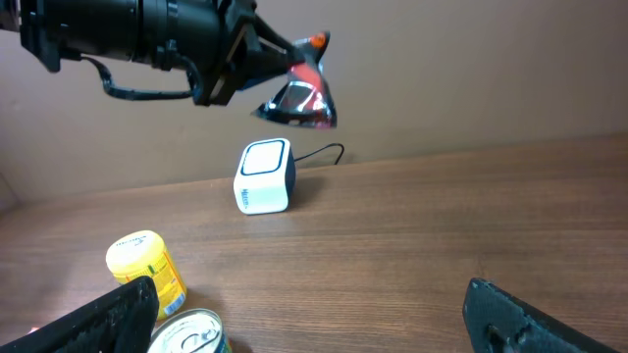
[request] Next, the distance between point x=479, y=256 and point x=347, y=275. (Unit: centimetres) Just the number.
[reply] 14.6
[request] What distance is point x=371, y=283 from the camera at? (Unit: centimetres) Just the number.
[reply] 34.4
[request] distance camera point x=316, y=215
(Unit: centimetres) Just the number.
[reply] 49.3
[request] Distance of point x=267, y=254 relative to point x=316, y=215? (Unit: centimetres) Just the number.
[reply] 10.3
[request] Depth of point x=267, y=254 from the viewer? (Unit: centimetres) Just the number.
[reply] 43.1
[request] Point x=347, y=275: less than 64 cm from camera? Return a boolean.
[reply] True
